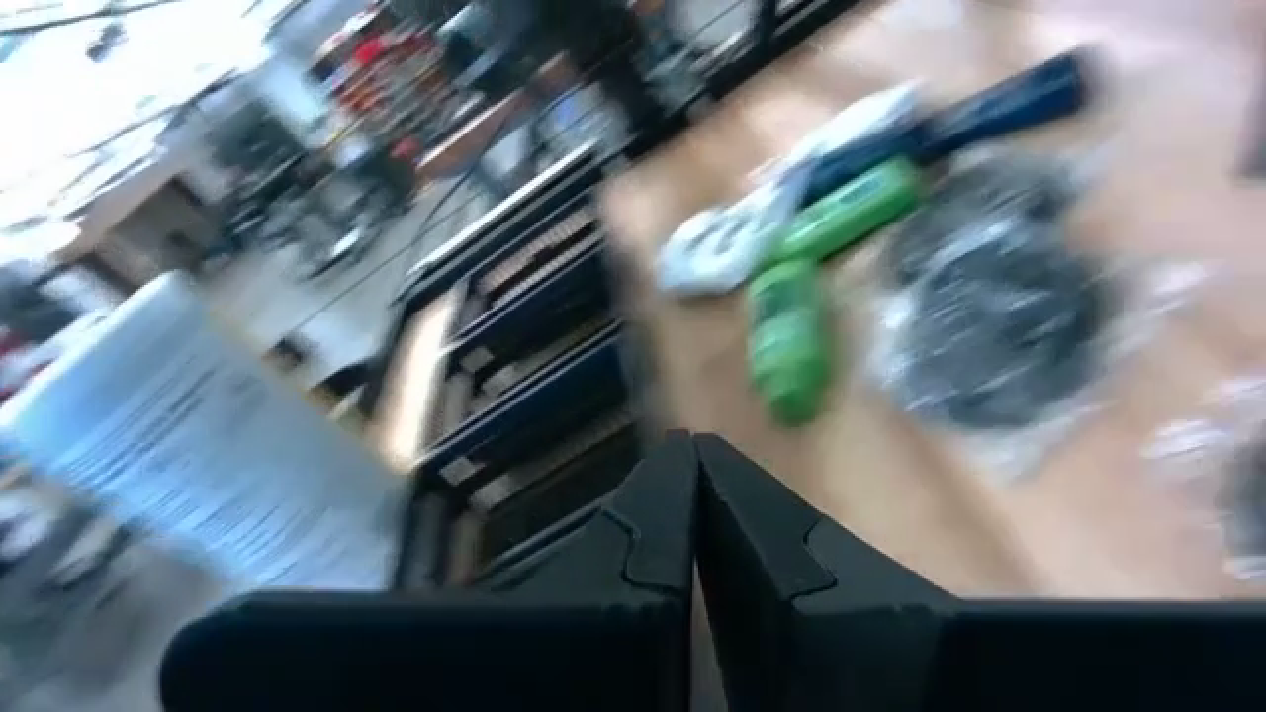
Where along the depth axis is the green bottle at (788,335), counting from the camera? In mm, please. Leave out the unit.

314

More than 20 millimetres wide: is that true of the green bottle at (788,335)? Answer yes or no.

yes

